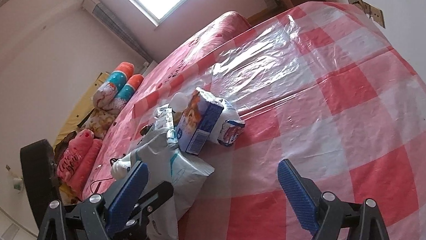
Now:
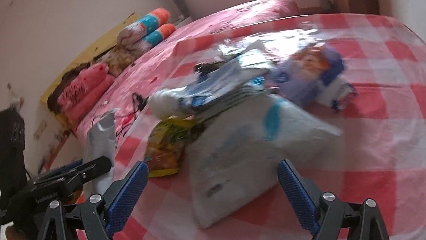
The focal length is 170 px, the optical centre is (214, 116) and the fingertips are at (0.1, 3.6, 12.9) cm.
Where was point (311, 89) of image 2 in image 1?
[194, 139]
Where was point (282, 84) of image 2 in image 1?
[179, 140]
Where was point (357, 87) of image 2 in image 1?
[252, 112]
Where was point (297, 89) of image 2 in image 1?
[186, 142]
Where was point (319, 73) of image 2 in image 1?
[196, 125]
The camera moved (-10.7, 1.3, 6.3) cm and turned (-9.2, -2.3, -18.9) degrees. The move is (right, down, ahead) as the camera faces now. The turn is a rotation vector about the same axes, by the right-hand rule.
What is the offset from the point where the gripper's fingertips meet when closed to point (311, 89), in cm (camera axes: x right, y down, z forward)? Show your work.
Same point in image 1: (194, 139)
Lens distortion: too large to triangulate
Depth by eye ~ 13.8 cm
Right of the camera ~ 9.0 cm
Down from the camera ~ -2.5 cm
From the fingertips = (right, down, depth) - fingertips = (9.0, -2.5, 13.8) - (0.1, 3.6, 12.9) = (8.9, -6.1, 0.9) cm
If I closed now, would that point be between the fingertips? no
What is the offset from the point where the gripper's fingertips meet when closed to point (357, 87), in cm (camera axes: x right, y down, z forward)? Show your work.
Same point in image 1: (252, 112)
Lens distortion: too large to triangulate
Depth by eye ~ 14.3 cm
Right of the camera ~ 16.6 cm
Down from the camera ~ -3.3 cm
From the fingertips = (right, down, depth) - fingertips = (16.6, -3.3, 14.3) - (0.1, 3.6, 12.9) = (16.5, -6.9, 1.4) cm
If I closed now, would that point be between the fingertips? no
